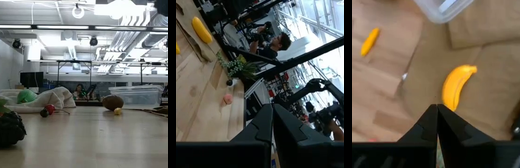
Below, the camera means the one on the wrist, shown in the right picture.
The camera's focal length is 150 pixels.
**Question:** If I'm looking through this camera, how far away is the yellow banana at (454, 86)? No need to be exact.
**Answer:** approximately 294 mm

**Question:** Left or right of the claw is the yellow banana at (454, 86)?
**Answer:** right

